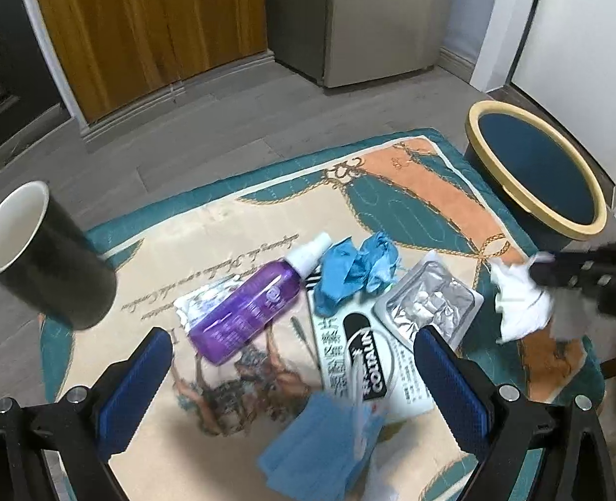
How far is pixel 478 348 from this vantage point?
8.58 inches

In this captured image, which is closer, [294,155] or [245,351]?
[245,351]

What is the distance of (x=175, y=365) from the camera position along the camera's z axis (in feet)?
0.68

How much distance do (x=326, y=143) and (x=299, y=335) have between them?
0.57 m

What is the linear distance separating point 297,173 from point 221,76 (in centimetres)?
71.3

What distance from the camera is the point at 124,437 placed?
0.06 m

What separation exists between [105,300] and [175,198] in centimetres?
12.3

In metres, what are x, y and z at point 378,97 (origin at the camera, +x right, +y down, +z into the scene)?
(0.218, -0.463, 0.821)

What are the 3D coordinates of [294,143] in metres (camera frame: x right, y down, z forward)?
(-0.030, -0.254, 0.687)

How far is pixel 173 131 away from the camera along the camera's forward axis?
71.3cm

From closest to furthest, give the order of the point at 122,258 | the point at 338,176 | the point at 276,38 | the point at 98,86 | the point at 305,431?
the point at 305,431
the point at 122,258
the point at 338,176
the point at 98,86
the point at 276,38

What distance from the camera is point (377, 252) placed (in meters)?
0.21

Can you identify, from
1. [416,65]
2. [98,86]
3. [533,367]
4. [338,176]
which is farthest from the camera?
[416,65]

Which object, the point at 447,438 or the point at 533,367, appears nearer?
the point at 447,438

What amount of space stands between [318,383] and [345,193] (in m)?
0.18

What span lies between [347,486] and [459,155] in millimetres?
365

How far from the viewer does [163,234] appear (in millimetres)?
264

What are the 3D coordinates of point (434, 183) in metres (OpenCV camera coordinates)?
(0.139, -0.073, 0.307)

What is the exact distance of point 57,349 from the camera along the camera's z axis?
197 millimetres

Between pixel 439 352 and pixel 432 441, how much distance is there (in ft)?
0.49

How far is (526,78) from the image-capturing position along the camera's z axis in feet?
3.17

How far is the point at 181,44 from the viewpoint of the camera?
24.58 inches
